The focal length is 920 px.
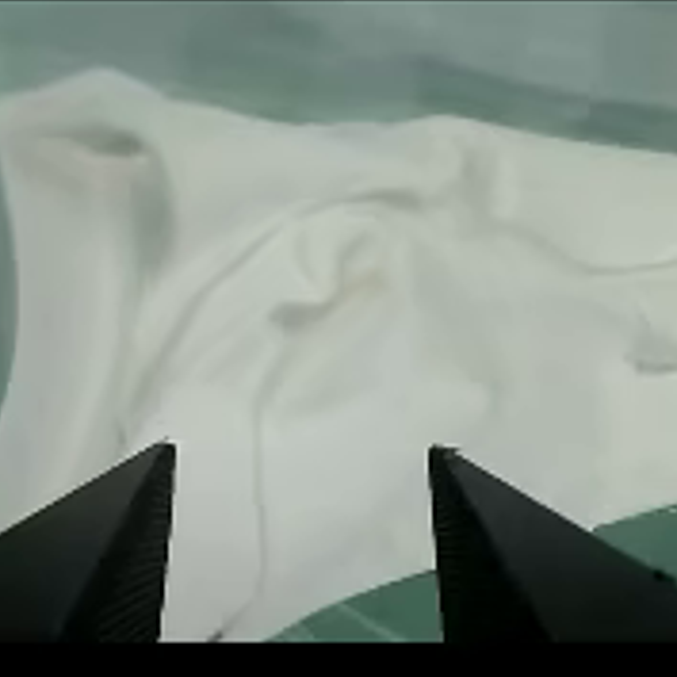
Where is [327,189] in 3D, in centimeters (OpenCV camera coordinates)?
(-0.4, -4.5, 28.0)

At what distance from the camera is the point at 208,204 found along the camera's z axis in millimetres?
257

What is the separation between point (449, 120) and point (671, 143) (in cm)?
11.7

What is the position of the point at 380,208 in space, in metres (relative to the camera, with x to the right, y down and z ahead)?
(0.013, -0.042, 0.294)

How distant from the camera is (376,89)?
0.274m

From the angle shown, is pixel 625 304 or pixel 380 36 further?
pixel 625 304

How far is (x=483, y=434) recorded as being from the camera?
0.368m

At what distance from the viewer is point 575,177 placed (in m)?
0.341

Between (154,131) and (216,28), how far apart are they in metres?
0.031

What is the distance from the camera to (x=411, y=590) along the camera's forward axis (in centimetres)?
37.7

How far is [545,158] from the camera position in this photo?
32.8 cm

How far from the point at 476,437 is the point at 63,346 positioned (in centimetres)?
17.8

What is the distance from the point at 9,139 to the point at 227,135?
59 millimetres

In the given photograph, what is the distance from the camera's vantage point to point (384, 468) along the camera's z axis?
0.343 m

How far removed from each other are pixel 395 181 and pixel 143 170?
8.7 cm

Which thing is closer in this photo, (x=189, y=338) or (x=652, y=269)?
(x=189, y=338)

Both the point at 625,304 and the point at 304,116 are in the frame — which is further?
the point at 625,304

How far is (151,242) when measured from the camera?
25.4 centimetres

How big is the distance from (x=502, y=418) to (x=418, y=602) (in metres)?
0.085

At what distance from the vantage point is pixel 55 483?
0.866 ft

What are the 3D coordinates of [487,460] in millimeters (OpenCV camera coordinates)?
(60, 50, 374)
